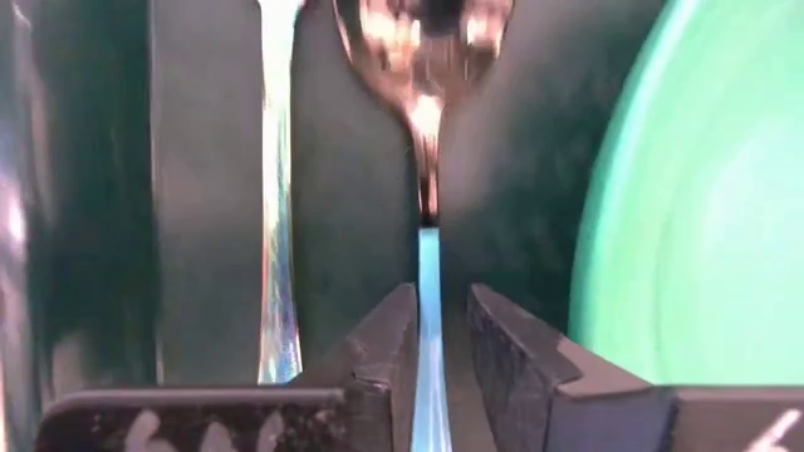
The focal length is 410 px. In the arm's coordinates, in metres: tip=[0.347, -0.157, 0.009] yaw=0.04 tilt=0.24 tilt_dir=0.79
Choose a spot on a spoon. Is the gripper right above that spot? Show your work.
Spoon: at (425, 75)
Going straight down, the gripper lands at: (443, 300)
Error right in the picture ≈ -0.006 m
Error up in the picture ≈ 0.057 m
Picture right, in the arm's axes = (cos(yaw), sin(yaw)) = (cos(0.04), sin(0.04)) = (0.999, 0.040)
Picture up, in the arm's axes = (-sin(yaw), cos(yaw)) = (-0.040, 0.999)
Move = error right × picture right + error up × picture up = -0.006 × (0.999, 0.040) + 0.057 × (-0.040, 0.999) = (-0.008, 0.057) m
New position = tip + move = (0.347, -0.157) + (-0.008, 0.057) = (0.339, -0.100) m
Length of the move = √((-0.008)² + 0.057²) = 0.058 m
Lined up (within 0.02 m)? 0.058 ≥ 0.02, so no
